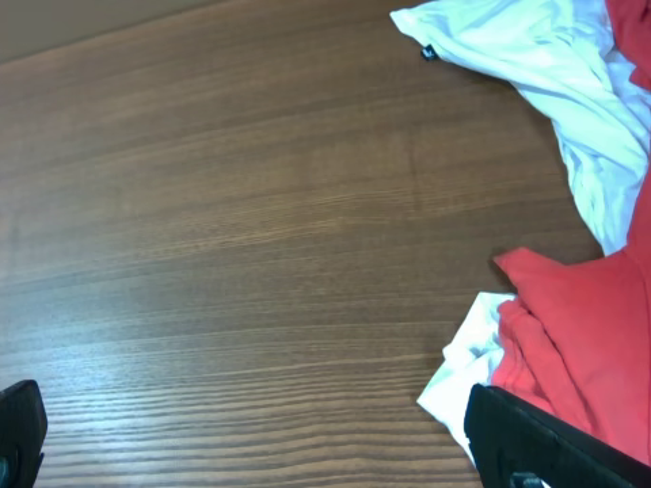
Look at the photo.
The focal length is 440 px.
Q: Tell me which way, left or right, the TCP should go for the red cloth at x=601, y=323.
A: Right.
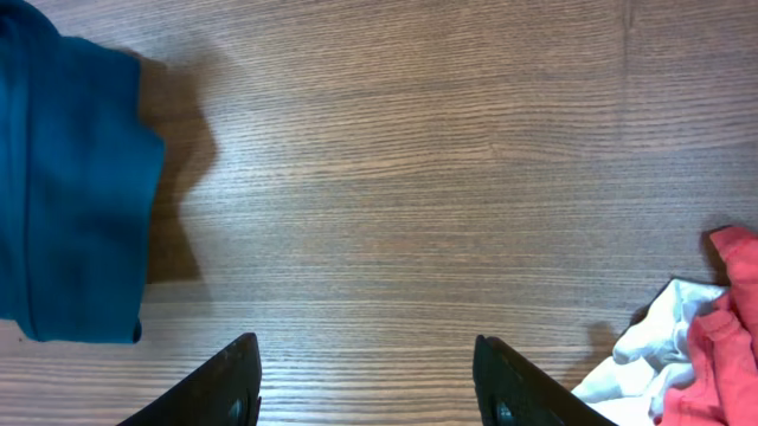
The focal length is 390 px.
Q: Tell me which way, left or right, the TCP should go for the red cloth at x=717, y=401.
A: Right.
